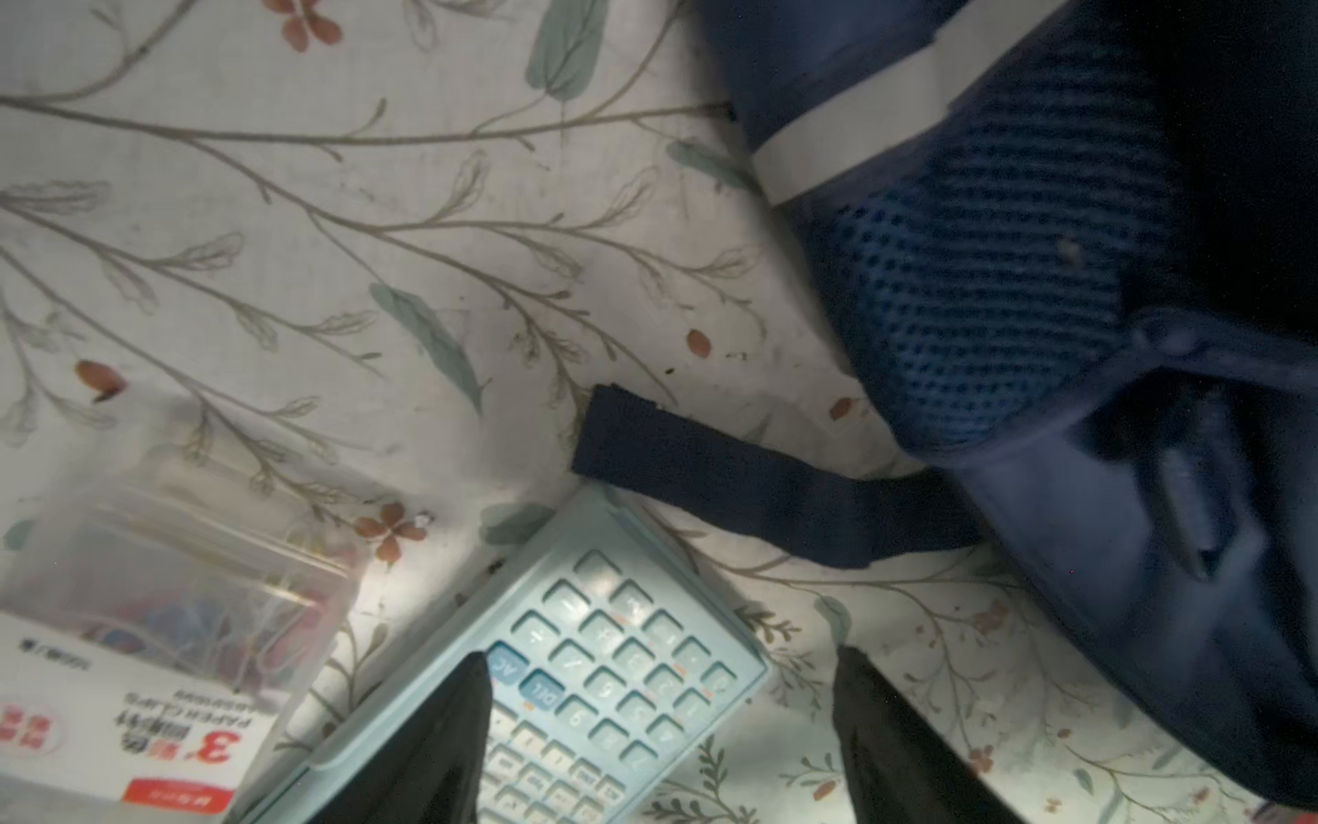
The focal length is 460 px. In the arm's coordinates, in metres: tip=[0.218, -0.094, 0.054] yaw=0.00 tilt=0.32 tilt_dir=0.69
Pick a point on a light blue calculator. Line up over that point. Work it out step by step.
Light blue calculator: at (607, 663)
Spot straight below the gripper: (627, 590)
Error right in the image ~ -0.006 m
Error up in the image ~ -0.022 m
Image right, in the arm's axes = (cos(yaw), sin(yaw)) = (cos(0.00), sin(0.00)) = (1.000, 0.000)
Image up, in the arm's axes = (-sin(yaw), cos(yaw)) = (0.000, 1.000)
Move = error right * image right + error up * image up = -0.006 * (1.000, 0.000) + (-0.022) * (0.000, 1.000) = (-0.006, -0.022) m
Goal = tip + move = (0.218, -0.094) + (-0.006, -0.022) = (0.212, -0.116) m
Length of the move = sqrt((-0.006)**2 + (-0.022)**2) = 0.023 m
Lined up before the move (within 0.02 m)? 0.023 >= 0.02, so no
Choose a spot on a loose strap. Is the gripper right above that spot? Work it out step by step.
Loose strap: at (714, 485)
Spot straight below the gripper: (627, 590)
Error right in the image ~ 0.025 m
Error up in the image ~ 0.024 m
Image right, in the arm's axes = (cos(yaw), sin(yaw)) = (cos(0.00), sin(0.00)) = (1.000, 0.000)
Image up, in the arm's axes = (-sin(yaw), cos(yaw)) = (0.000, 1.000)
Move = error right * image right + error up * image up = 0.025 * (1.000, 0.000) + 0.024 * (0.000, 1.000) = (0.025, 0.024) m
Goal = tip + move = (0.218, -0.094) + (0.025, 0.024) = (0.243, -0.070) m
Length of the move = sqrt(0.025**2 + 0.024**2) = 0.035 m
Lined up (within 0.02 m)? 0.035 >= 0.02, so no
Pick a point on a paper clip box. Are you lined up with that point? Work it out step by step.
Paper clip box: at (164, 643)
Spot straight below the gripper: (627, 590)
Error right in the image ~ -0.090 m
Error up in the image ~ 0.012 m (measured in the arm's xy plane; from this camera angle, the point appears below the landing spot)
Image right, in the arm's axes = (cos(yaw), sin(yaw)) = (cos(0.00), sin(0.00)) = (1.000, 0.000)
Image up, in the arm's axes = (-sin(yaw), cos(yaw)) = (0.000, 1.000)
Move = error right * image right + error up * image up = -0.090 * (1.000, 0.000) + 0.012 * (0.000, 1.000) = (-0.090, 0.012) m
Goal = tip + move = (0.218, -0.094) + (-0.090, 0.012) = (0.128, -0.082) m
Length of the move = sqrt((-0.090)**2 + 0.012**2) = 0.091 m
Lined up (within 0.02 m)? 0.091 >= 0.02, so no
